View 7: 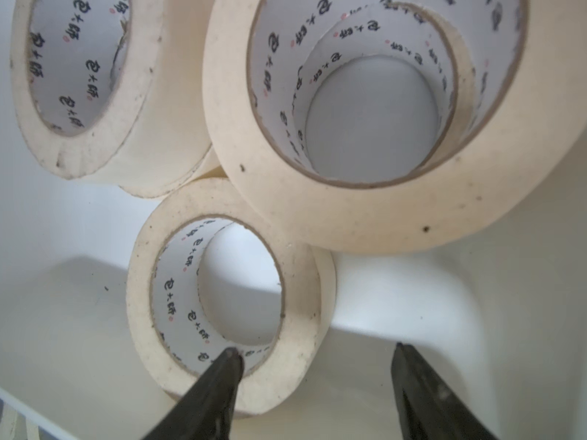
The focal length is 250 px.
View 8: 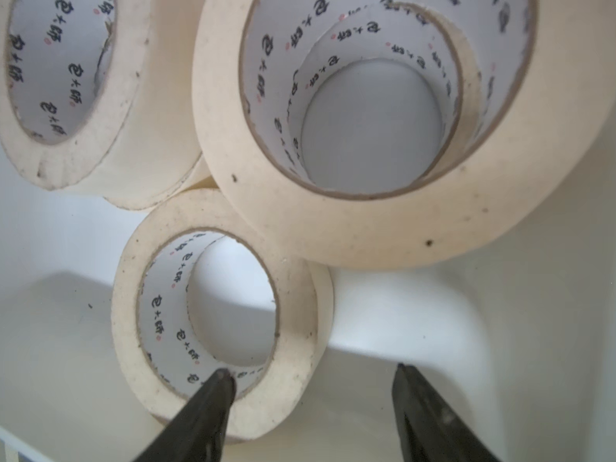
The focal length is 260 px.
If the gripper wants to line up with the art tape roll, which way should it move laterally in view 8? Right
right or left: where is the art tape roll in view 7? Right
